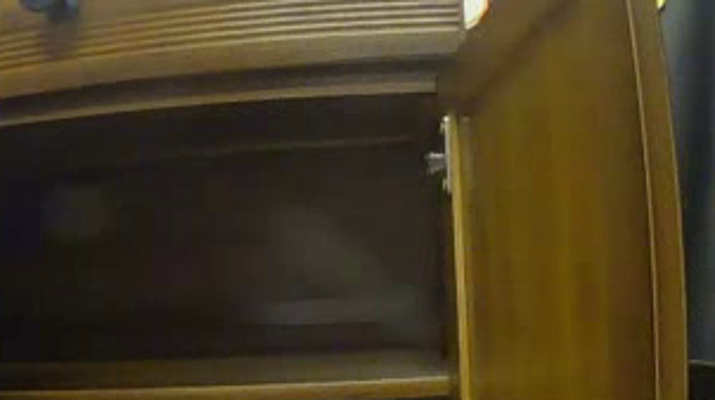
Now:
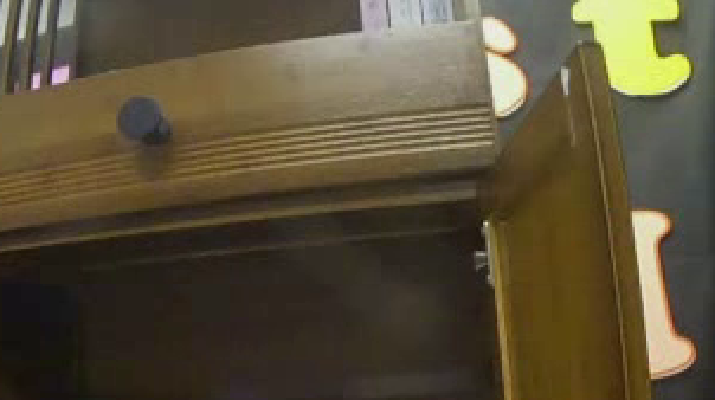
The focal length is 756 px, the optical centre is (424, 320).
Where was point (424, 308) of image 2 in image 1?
[365, 224]
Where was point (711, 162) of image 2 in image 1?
[679, 98]
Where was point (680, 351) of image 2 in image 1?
hidden
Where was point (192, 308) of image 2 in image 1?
[105, 223]
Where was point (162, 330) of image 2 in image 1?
[70, 246]
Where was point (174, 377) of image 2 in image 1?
[80, 300]
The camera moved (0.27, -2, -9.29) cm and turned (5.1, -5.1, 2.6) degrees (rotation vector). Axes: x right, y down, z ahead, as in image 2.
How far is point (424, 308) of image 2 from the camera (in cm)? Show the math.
In image 1: (365, 224)
Lens distortion: too large to triangulate
Depth by eye ≈ 88.2 cm
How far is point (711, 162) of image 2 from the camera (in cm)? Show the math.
In image 1: (679, 98)
Lens distortion: too large to triangulate
Depth by eye ≈ 121.8 cm
